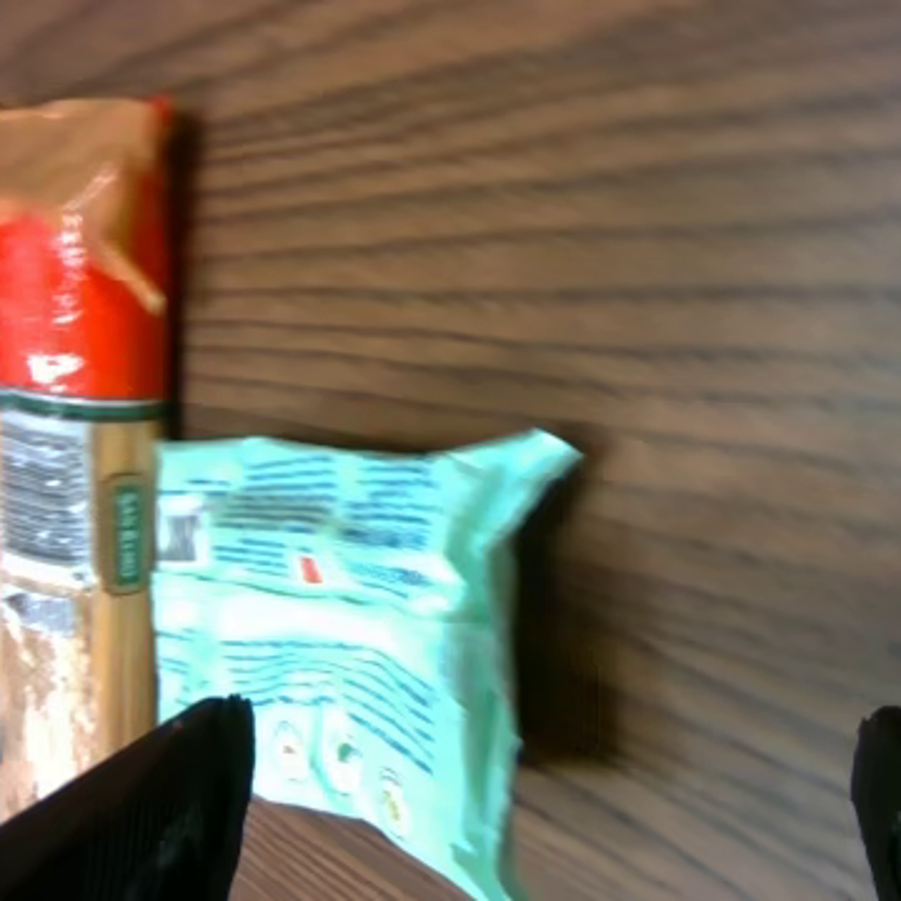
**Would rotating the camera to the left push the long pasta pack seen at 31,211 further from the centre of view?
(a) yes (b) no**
b

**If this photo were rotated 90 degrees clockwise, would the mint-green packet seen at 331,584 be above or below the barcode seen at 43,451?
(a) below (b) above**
a

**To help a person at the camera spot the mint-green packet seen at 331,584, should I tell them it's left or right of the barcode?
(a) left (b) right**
b

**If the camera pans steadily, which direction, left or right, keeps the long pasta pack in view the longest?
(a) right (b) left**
b

